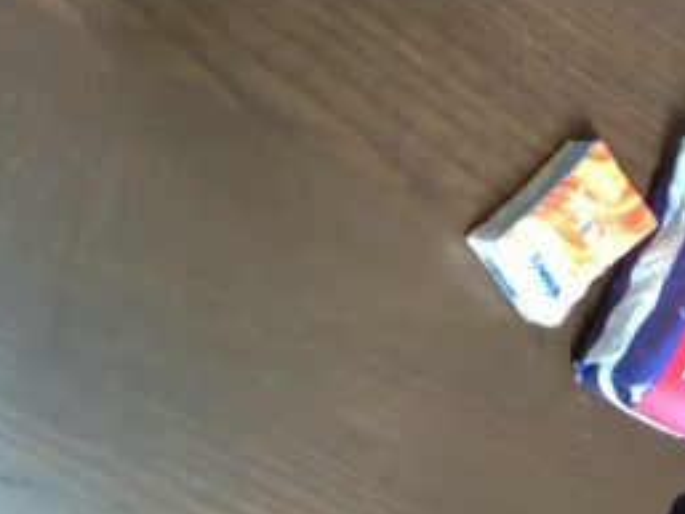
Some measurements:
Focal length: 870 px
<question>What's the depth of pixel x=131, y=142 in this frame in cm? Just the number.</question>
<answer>36.2</answer>
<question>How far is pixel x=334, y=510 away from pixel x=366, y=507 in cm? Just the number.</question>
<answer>1.6</answer>
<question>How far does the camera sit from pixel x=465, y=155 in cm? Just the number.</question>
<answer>41.6</answer>
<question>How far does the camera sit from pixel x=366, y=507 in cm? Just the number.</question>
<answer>40.9</answer>
